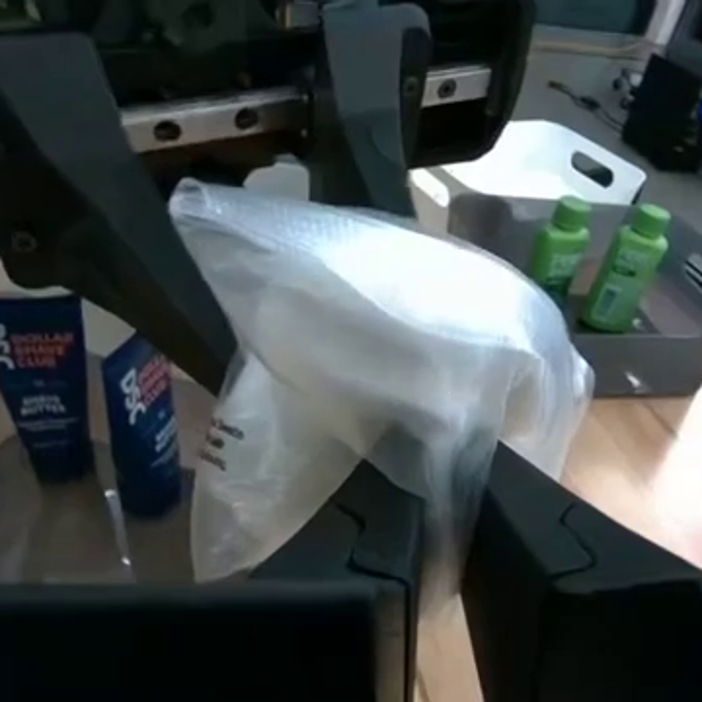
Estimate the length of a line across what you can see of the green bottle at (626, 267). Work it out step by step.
Physical size ≈ 3.7 cm
Opposite edges: (606, 258), (652, 279)
Apparent size = √((652 - 606)² + (279 - 258)²) = 51 px
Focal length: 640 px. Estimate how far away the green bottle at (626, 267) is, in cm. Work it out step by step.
Depth = focal length · physical size / apparent size = 640 · 3.7 / 51 = 46.4 cm
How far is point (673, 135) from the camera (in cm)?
329.3
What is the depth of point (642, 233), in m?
0.448
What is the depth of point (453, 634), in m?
0.284
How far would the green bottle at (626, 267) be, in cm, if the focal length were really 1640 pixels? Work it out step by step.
Depth = focal length · physical size / apparent size = 1640 · 3.7 / 51 = 119.0 cm
